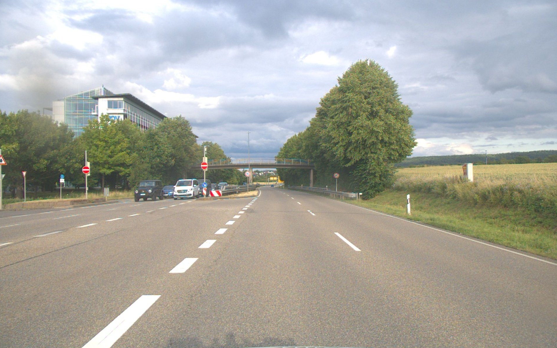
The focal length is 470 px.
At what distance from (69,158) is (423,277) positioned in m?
55.4

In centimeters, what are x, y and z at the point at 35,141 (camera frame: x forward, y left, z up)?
(5330, 2725, 344)

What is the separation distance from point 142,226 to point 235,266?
28.3 ft

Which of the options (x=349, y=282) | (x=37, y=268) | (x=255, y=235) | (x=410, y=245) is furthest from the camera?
(x=255, y=235)

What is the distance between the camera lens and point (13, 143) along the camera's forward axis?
48.9 metres

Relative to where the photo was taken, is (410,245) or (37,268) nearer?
(37,268)

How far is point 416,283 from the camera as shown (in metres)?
7.26

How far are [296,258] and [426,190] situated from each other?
2599 centimetres

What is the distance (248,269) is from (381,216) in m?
14.6

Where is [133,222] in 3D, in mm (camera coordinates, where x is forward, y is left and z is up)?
(18679, 5707, -1824)

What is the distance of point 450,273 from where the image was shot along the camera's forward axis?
819 centimetres

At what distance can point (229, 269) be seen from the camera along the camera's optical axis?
8.41 metres

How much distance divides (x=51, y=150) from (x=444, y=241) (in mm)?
52771

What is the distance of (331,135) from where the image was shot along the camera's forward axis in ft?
152

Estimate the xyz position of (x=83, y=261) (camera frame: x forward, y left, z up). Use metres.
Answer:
(9.41, 3.86, -1.64)

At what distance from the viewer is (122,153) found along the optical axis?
248 ft

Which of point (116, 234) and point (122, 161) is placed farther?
point (122, 161)

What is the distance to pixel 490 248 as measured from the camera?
11.4 meters

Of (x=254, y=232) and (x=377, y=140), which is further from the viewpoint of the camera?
(x=377, y=140)

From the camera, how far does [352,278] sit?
7663 millimetres

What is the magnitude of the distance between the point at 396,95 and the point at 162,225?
1524 inches

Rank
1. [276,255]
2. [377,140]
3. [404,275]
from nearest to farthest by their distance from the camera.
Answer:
[404,275] < [276,255] < [377,140]

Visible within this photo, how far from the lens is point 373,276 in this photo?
7.99 metres
